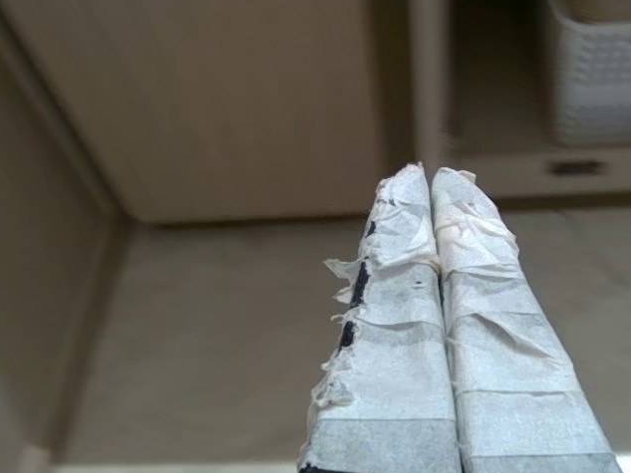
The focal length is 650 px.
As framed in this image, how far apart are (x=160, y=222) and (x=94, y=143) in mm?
177

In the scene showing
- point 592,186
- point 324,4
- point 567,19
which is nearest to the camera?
point 324,4

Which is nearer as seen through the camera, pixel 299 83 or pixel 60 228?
pixel 299 83

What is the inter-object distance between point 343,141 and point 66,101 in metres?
0.322

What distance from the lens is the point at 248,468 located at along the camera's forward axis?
0.760m

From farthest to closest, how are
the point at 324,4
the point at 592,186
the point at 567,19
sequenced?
1. the point at 592,186
2. the point at 567,19
3. the point at 324,4

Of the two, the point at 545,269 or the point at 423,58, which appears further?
the point at 545,269

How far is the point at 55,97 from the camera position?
76.2 cm

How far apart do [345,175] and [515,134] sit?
0.256 m

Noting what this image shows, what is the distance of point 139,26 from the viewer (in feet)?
2.200

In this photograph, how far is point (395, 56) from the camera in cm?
69.1

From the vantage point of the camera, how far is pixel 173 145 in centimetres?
82.2

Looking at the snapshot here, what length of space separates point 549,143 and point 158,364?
1.991ft

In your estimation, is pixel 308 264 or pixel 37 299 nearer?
pixel 37 299

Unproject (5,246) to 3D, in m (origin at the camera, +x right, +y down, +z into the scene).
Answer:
(-0.337, 0.011, 0.738)

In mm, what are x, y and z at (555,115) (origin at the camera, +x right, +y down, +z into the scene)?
(332, -169, 869)

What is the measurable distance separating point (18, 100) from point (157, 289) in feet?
1.020

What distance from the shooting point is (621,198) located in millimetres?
912

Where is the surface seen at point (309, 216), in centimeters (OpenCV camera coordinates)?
(-0.8, -3.1, 98.2)

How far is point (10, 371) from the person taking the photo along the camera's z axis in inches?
29.19

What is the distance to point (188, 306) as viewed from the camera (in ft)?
3.008

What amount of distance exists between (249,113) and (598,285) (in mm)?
506

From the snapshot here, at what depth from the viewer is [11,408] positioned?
0.744 meters
